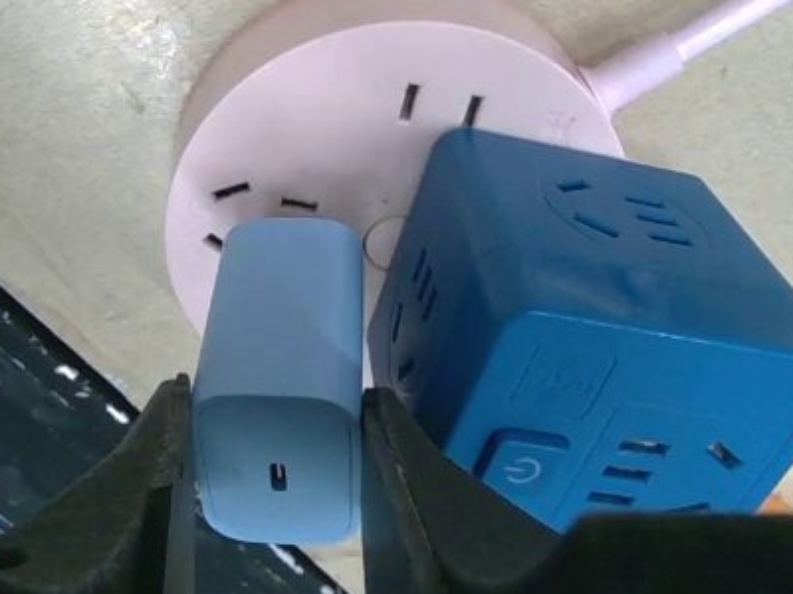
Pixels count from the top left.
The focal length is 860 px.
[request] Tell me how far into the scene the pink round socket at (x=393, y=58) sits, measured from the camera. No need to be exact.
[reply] around 16 centimeters
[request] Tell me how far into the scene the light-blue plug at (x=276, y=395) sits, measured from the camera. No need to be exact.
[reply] around 13 centimeters
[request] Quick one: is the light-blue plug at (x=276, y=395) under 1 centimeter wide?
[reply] no
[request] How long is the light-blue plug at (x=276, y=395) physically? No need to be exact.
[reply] around 6 centimeters
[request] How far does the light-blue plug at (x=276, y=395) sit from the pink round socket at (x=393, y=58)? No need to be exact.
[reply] around 7 centimeters
